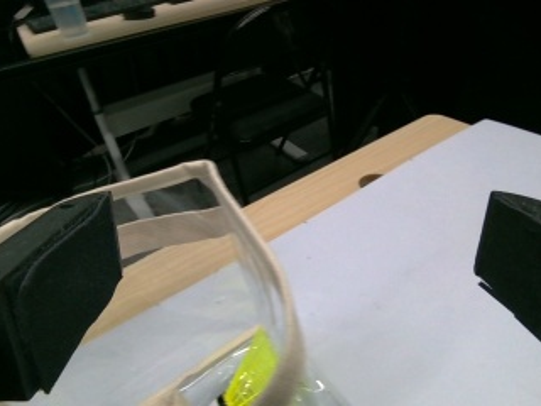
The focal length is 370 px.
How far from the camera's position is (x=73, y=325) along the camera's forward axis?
72 millimetres

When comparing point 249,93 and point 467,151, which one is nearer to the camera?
point 467,151

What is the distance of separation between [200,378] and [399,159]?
17.21 inches

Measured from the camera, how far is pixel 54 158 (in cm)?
149.4

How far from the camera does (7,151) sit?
57.09 inches

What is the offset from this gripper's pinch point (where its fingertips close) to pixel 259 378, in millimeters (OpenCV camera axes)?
(-19, 130, 175)

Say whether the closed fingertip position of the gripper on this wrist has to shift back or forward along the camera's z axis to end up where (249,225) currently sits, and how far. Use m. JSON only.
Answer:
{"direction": "forward", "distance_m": 0.054}

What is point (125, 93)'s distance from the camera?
5.151 ft

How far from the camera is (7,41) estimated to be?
1251mm

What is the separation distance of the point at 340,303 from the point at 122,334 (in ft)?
0.708

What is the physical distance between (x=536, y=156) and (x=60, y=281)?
62.4cm

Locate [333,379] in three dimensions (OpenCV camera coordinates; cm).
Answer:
(5.3, 14.8, 30.6)

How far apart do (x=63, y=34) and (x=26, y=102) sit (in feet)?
1.483

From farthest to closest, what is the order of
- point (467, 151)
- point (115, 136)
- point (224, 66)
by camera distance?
1. point (115, 136)
2. point (224, 66)
3. point (467, 151)

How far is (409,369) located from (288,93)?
3.709 feet

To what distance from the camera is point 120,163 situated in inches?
64.17

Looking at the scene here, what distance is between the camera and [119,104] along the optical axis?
59.37 inches

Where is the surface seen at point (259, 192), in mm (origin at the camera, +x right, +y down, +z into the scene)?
(-46, -46, 1544)

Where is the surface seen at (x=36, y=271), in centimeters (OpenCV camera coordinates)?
(-4.0, 1.2, 6.2)

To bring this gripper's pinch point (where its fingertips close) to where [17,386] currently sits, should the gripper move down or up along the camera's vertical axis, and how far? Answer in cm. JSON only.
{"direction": "down", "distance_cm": 2.2}

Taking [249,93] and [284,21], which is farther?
[249,93]

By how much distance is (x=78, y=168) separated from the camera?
5.979 ft

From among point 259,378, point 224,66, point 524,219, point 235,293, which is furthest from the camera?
point 224,66

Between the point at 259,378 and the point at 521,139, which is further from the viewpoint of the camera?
the point at 521,139

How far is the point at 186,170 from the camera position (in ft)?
0.684

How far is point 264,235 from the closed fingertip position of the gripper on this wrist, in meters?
0.361

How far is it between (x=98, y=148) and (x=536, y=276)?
6.408ft
